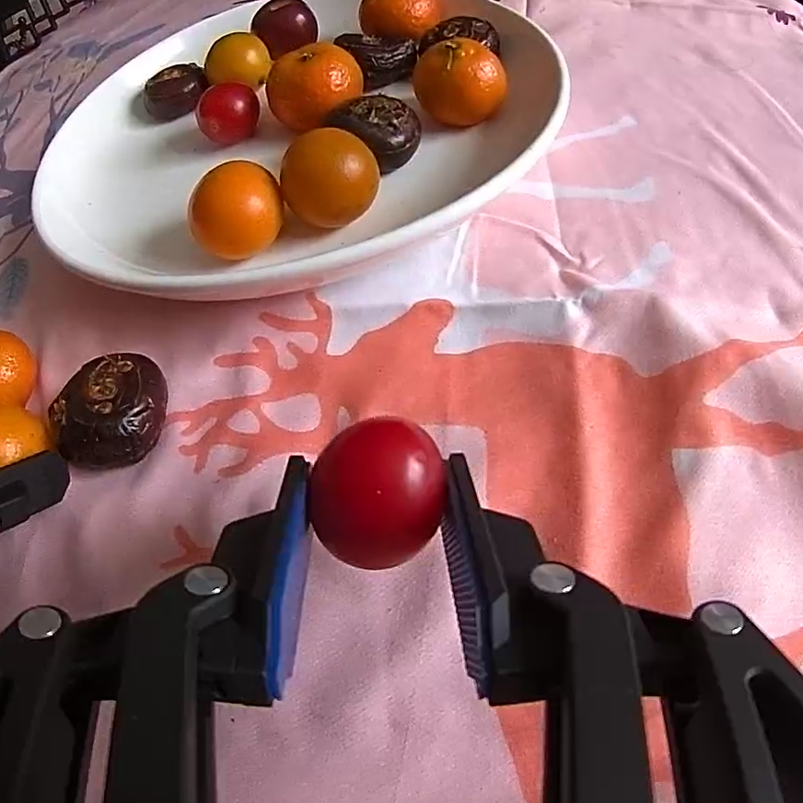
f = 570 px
Find which of the red tomato near column 376, row 491 and the white plate near column 114, row 179 lies farther from the camera.
Answer: The white plate
Would a 52 mm slot accommodate the red tomato near column 376, row 491 widthwise? Reply YES or NO.
Answer: YES
